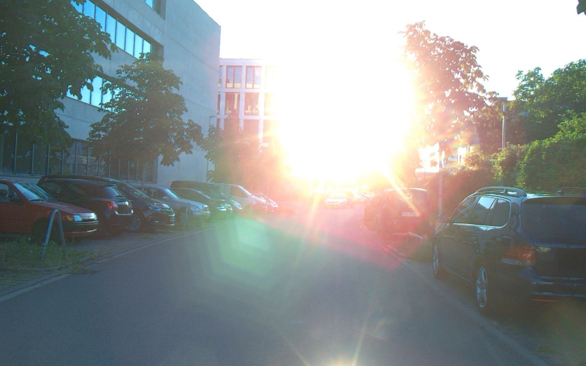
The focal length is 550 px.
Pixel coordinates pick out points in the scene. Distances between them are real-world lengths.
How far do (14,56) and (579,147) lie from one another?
40.2ft

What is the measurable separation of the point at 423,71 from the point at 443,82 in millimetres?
543

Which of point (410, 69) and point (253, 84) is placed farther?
point (253, 84)

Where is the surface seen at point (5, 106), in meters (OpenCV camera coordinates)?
(-5.43, -1.37, 10.36)

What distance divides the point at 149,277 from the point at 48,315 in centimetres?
267

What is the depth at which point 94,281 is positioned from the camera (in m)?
8.78

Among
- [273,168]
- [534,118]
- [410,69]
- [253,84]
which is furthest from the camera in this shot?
[253,84]

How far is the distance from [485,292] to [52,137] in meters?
8.57

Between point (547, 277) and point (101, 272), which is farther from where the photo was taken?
point (101, 272)

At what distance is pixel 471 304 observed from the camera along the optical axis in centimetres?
717

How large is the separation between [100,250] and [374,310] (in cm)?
761

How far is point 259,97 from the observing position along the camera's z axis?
238ft

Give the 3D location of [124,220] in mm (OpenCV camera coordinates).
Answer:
(-4512, 961, 14684)

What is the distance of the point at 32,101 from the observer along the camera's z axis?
30.3ft

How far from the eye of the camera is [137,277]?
358 inches

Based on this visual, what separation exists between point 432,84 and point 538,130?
1943 cm

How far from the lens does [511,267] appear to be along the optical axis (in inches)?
235

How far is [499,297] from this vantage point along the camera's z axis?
20.4ft

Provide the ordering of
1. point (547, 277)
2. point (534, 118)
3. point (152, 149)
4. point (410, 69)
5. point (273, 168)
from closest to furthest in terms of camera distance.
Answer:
point (547, 277) < point (410, 69) < point (152, 149) < point (534, 118) < point (273, 168)

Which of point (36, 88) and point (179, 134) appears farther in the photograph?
point (179, 134)

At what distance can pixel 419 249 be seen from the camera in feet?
38.1

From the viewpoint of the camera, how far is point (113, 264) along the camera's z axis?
10523 millimetres

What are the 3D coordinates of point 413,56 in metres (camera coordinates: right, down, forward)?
(2.88, -2.88, 13.02)
